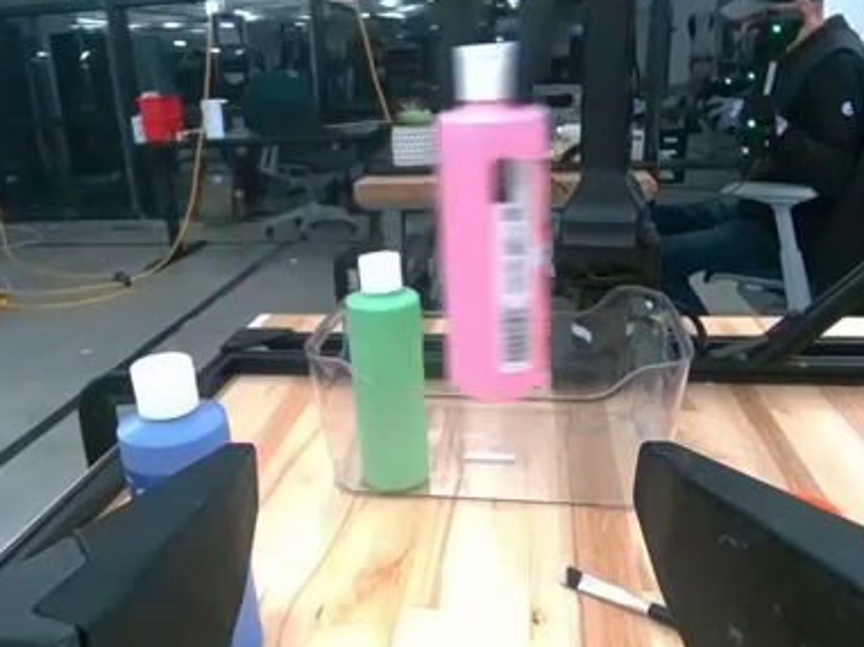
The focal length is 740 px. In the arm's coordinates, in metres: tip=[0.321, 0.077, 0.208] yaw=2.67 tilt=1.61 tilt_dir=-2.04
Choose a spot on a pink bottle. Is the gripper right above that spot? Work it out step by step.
Pink bottle: pixel (493, 250)
Going straight down, the gripper lands: below the image
Offset right in the image ≈ 0.032 m
Offset up in the image ≈ 0.234 m
Image right, in the arm's axes = (cos(yaw), sin(yaw)) = (cos(2.67), sin(2.67)) = (-0.891, 0.454)
Image up, in the arm's axes = (-sin(yaw), cos(yaw)) = (-0.454, -0.891)
Move = offset right · image right + offset up · image up = 0.032 · (-0.891, 0.454) + 0.234 · (-0.454, -0.891) = (-0.135, -0.194) m
Target = tip + move = (0.321, 0.077) + (-0.135, -0.194) = (0.186, -0.117) m
Length of the move = √((-0.135)² + (-0.194)²) = 0.236 m
Lined up (within 0.02 m)? 0.236 ≥ 0.02, so no
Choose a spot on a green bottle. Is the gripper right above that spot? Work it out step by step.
Green bottle: pixel (388, 375)
Going straight down, the gripper lands: below the image
Offset right in the image ≈ -0.024 m
Offset up in the image ≈ 0.354 m
Image right, in the arm's axes = (cos(yaw), sin(yaw)) = (cos(2.67), sin(2.67)) = (-0.891, 0.454)
Image up, in the arm's axes = (-sin(yaw), cos(yaw)) = (-0.454, -0.891)
Move = offset right · image right + offset up · image up = -0.024 · (-0.891, 0.454) + 0.354 · (-0.454, -0.891) = (-0.139, -0.326) m
Target = tip + move = (0.321, 0.077) + (-0.139, -0.326) = (0.182, -0.249) m
Length of the move = √((-0.139)² + (-0.326)²) = 0.354 m
Lined up (within 0.02 m)? 0.354 ≥ 0.02, so no
